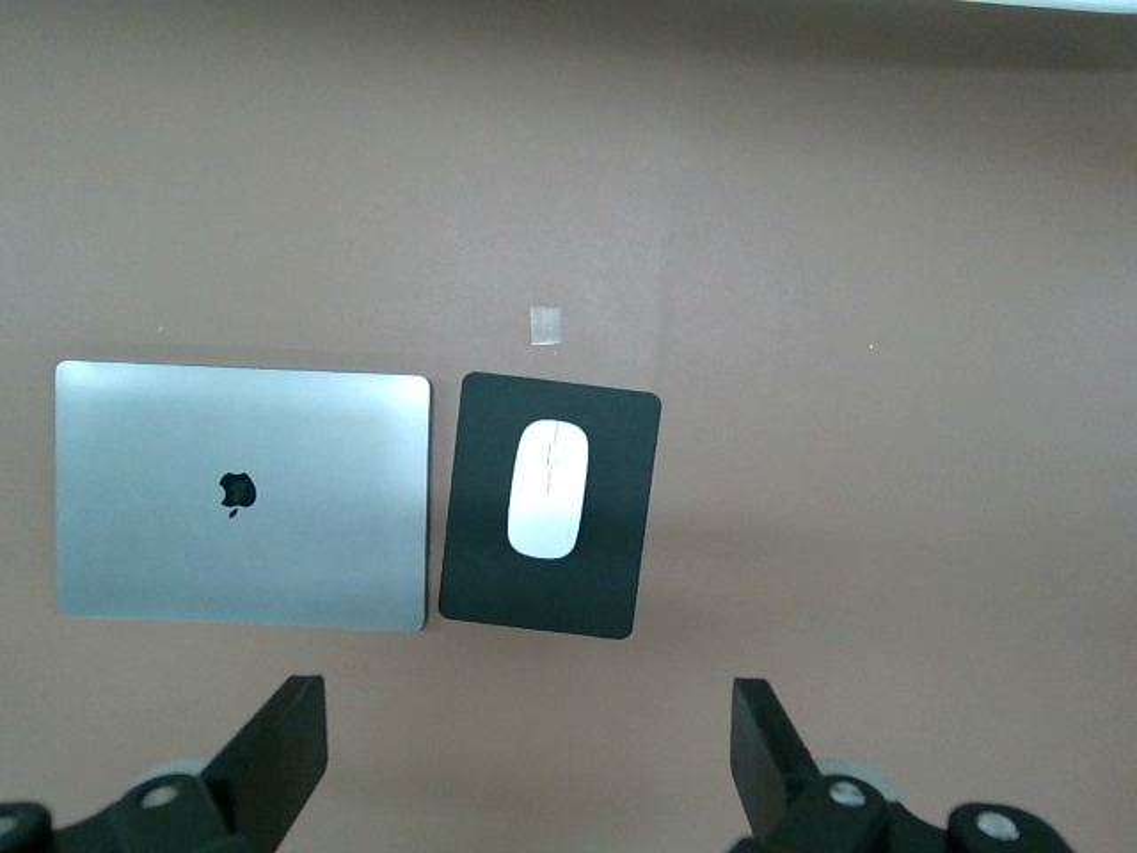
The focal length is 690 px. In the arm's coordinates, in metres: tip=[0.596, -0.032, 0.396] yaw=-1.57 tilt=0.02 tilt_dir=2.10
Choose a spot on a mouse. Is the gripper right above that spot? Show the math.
Mouse: pixel (551, 462)
Where the gripper would land: (569, 463)
Offset right in the image ≈ -0.014 m
Offset up in the image ≈ 0.000 m
Image right, in the arm's axes = (cos(yaw), sin(yaw)) = (cos(-1.57), sin(-1.57)) = (0.001, -1.000)
Image up, in the arm's axes = (-sin(yaw), cos(yaw)) = (1.000, 0.001)
Move = offset right * image right + offset up * image up = -0.014 * (0.001, -1.000) + 0.000 * (1.000, 0.001) = (0.000, 0.014) m
New position = tip + move = (0.596, -0.032) + (0.000, 0.014) = (0.596, -0.018) m
Length of the move = sqrt(0.000^2 + 0.014^2) = 0.014 m
Lined up (within 0.02 m)? 0.014 < 0.02, so yes
